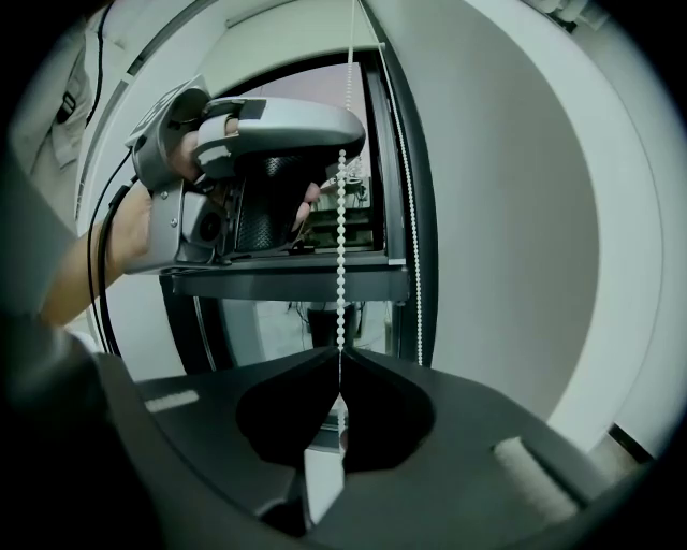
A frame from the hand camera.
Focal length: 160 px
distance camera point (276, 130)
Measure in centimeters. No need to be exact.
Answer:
9cm.
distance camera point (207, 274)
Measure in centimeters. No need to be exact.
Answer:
36cm.
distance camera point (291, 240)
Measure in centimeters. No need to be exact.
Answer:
13cm.
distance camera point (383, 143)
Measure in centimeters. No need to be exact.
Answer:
27cm.
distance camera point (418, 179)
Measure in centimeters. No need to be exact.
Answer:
24cm.
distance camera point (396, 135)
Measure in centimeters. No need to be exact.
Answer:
27cm.
